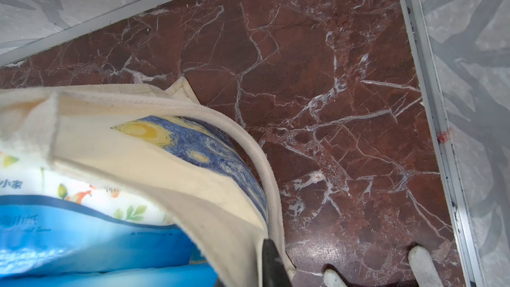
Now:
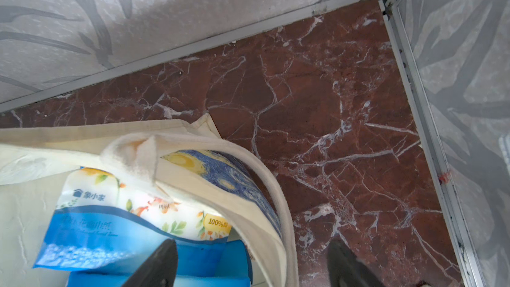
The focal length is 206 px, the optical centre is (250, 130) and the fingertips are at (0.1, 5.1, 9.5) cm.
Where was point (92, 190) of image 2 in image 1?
[0, 176]
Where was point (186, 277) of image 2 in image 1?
[147, 271]
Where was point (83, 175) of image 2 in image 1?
out of view
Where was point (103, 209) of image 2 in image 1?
[23, 199]
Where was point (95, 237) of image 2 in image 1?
[16, 236]
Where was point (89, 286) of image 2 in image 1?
out of view
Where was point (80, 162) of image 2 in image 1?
out of view
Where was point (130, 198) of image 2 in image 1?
[62, 182]
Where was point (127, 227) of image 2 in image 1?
[64, 218]
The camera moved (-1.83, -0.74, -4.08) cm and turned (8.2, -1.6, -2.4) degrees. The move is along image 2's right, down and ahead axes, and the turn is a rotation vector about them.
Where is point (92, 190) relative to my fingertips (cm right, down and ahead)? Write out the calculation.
In image 1: (0, 176)
Lens distortion: small
Without the rotation = (0, 176) rotated by (-8.2, 1.6, 2.4) degrees = (2, 195)
Parallax in x = 2 - 92 = -90 px
Pixels from centre = 2 - 250 = -248 px
Depth = (focal length * move right - pixels from centre * move ahead) / parallax = (206 * (-1.83) - (-248) * (-4.08)) / (-90) = (-376.98 - 1011.84) / (-90) = -1388.82 / (-90) = 15.4 cm
Right of the camera ~ -11.8 cm
Down from the camera ~ 4.2 cm
From the fingertips = (right, down, depth) - fingertips = (-11.8, 4.2, 15.4) - (0.1, 5.1, 9.5) = (-11.9, -0.9, 5.9) cm
Between the fingers? no
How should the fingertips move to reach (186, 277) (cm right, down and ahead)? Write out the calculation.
In image 1: (147, 271)
Lens distortion: small
Without the rotation = (147, 271) rotated by (-8.2, 1.6, 2.4) degrees = (136, 312)
Parallax in x = 136 - 186 = -50 px
Pixels from centre = 136 - 250 = -114 px
Depth = (focal length * move right - pixels from centre * move ahead) / parallax = (206 * (-1.83) - (-114) * (-4.08)) / (-50) = (-376.98 - 465.12) / (-50) = -842.1 / (-50) = 16.8 cm
Right of the camera ~ -5.2 cm
Down from the camera ~ 11.1 cm
From the fingertips = (right, down, depth) - fingertips = (-5.2, 11.1, 16.8) - (0.1, 5.1, 9.5) = (-5.3, 6.0, 7.3) cm
Between the fingers? no
